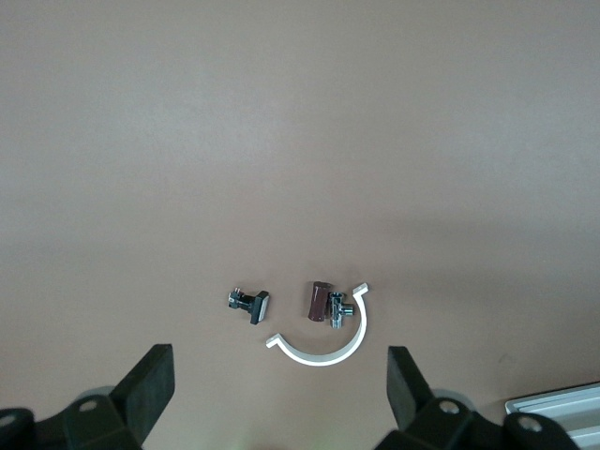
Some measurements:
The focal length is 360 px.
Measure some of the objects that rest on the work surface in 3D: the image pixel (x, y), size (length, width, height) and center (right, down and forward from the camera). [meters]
1. dark brown cylinder: [319, 301], [0.062, 0.027, 0.026], [0.032, 0.125, 0.605] m
2. white curved plastic handle: [337, 356], [0.196, 0.094, 0.024], [0.049, 0.186, 0.614] m

